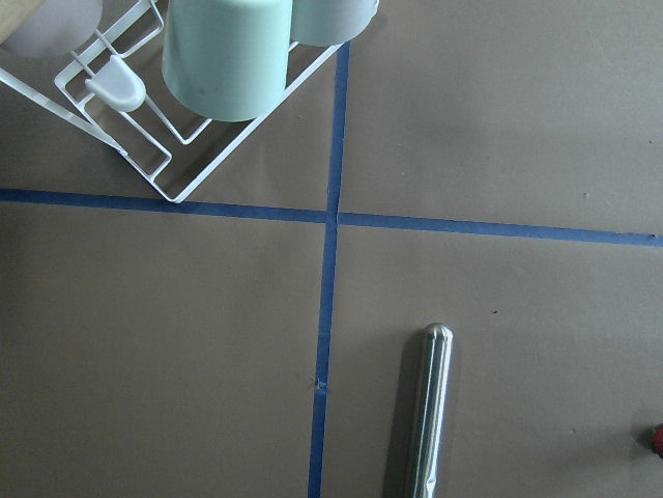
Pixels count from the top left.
**Question:** Can you tell how far the cup rack @ x=198, y=156 is from the camera? Reply in plain English.
**Answer:** About 37.7 cm.

**Question:** What's the z-distance of the point at x=141, y=335 from the camera? Reply in plain English.
**Answer:** The depth is 37.3 cm.

**Question:** please estimate depth for the point at x=121, y=144
Reply in plain English.
**Answer:** That's 37.4 cm.

